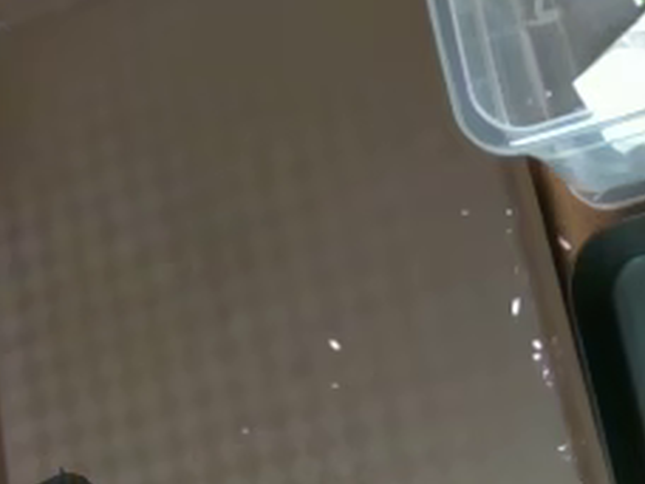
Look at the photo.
Input: What's the additional depth of the surface at (261, 437) compared with the surface at (620, 454)? Use centimeters. No need to be exact. Tell me briefly.
Output: 8 cm farther.
Input: 100 cm — is the surface at (46, 411) closer than that to the camera? True or false?
Output: True
Input: Give the depth of the surface at (448, 482) relative to the camera. Use centimeters. No need to be exact. Tell me briefly.
Output: Depth: 38 cm.
Input: Can you tell how far the surface at (222, 199) is from the camera? Use centimeters. No need to be exact. Tell me briefly.
Output: About 45 cm.
Input: How far from the camera would you say the surface at (196, 253) is? Use centimeters. No need to be exact. Answer in a sentence.
Output: Its depth is about 45 cm.
Input: Please verify whether the lens is less than 70 cm from the surface at (332, 58). True or false?
Output: True
